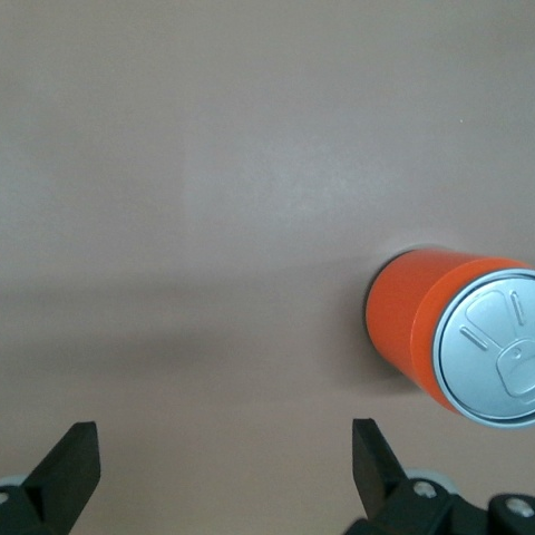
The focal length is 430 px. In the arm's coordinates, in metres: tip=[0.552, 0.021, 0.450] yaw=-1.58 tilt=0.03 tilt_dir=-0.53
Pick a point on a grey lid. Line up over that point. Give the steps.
Grey lid: pixel (513, 334)
Spot straight below the gripper: (239, 282)
Gap right in the picture: about 0.276 m
Gap up in the picture: about -0.033 m
Picture right, in the arm's axes = (cos(yaw), sin(yaw)) = (cos(-1.58), sin(-1.58)) = (-0.009, -1.000)
Picture up, in the arm's axes = (-sin(yaw), cos(yaw)) = (1.000, -0.009)
Move = gap right * picture right + gap up * picture up = 0.276 * (-0.009, -1.000) + (-0.033) * (1.000, -0.009) = (-0.035, -0.276) m
New position = tip + move = (0.552, 0.021) + (-0.035, -0.276) = (0.517, -0.255) m
Length of the move = sqrt((-0.035)^2 + (-0.276)^2) = 0.278 m
Already lined up (within 0.02 m)? 0.278 >= 0.02, so no
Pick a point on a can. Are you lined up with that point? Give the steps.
Can: pixel (488, 333)
Spot straight below the gripper: (239, 282)
Gap right in the picture: about 0.251 m
Gap up in the picture: about -0.032 m
Picture right, in the arm's axes = (cos(yaw), sin(yaw)) = (cos(-1.58), sin(-1.58)) = (-0.009, -1.000)
Picture up, in the arm's axes = (-sin(yaw), cos(yaw)) = (1.000, -0.009)
Move = gap right * picture right + gap up * picture up = 0.251 * (-0.009, -1.000) + (-0.032) * (1.000, -0.009) = (-0.034, -0.251) m
New position = tip + move = (0.552, 0.021) + (-0.034, -0.251) = (0.518, -0.230) m
Length of the move = sqrt((-0.034)^2 + (-0.251)^2) = 0.253 m
Lined up (within 0.02 m)? 0.253 >= 0.02, so no
